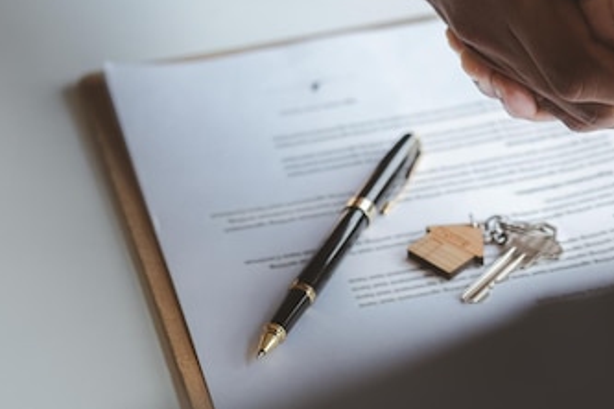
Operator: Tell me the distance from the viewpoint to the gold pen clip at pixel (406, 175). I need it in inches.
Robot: It's 37.7 inches away.
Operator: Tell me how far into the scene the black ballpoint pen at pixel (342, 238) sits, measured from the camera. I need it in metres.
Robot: It's about 0.908 metres away.
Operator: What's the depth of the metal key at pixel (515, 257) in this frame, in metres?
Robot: I'd estimate 0.906 metres.
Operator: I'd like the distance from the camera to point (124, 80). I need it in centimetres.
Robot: It's about 103.3 centimetres away.
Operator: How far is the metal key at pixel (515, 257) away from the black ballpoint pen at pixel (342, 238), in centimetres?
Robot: It's about 7.4 centimetres.
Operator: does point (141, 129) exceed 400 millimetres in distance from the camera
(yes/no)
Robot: Yes.
